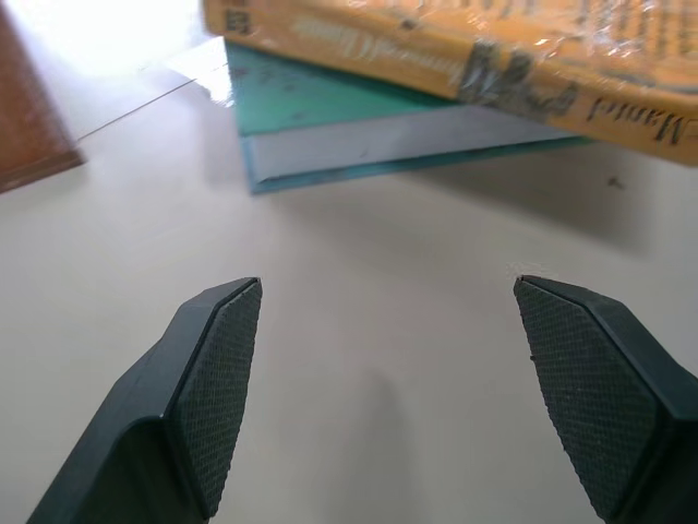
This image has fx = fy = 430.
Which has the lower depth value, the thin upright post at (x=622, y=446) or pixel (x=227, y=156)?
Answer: Not in the image
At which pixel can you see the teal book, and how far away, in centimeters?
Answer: (x=360, y=120), 17 cm
